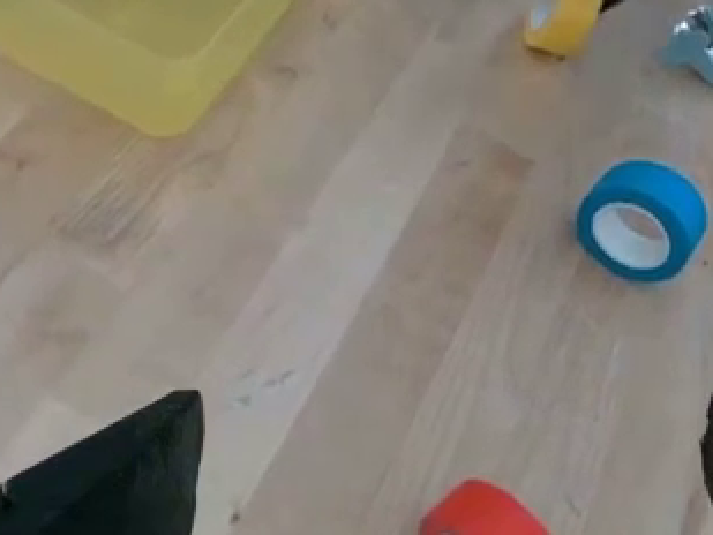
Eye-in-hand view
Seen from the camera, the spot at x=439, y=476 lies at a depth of 332 mm.
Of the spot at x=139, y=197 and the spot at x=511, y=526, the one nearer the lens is the spot at x=511, y=526.
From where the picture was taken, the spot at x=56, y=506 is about 71 mm away.
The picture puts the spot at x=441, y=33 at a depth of 469 mm.
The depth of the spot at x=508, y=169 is 429 mm.
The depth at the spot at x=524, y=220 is 414 mm.
